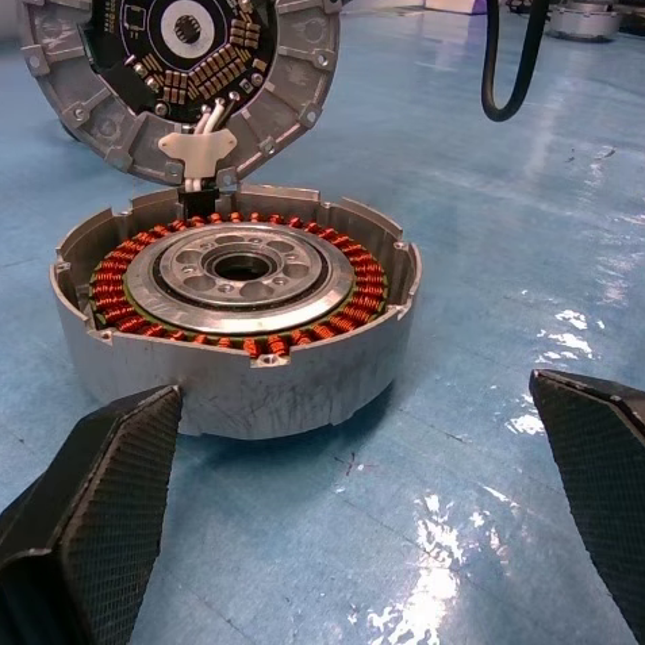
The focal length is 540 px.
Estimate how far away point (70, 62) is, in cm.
14.3
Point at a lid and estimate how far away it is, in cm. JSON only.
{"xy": [130, 69], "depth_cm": 15.0}
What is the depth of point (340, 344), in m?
0.106
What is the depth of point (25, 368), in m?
0.138
